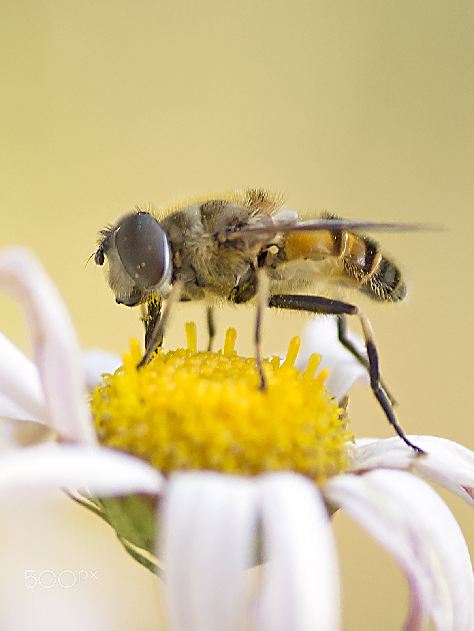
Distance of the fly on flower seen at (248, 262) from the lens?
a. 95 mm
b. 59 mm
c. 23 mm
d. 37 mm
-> d
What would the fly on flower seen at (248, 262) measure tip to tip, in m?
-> 0.011 m
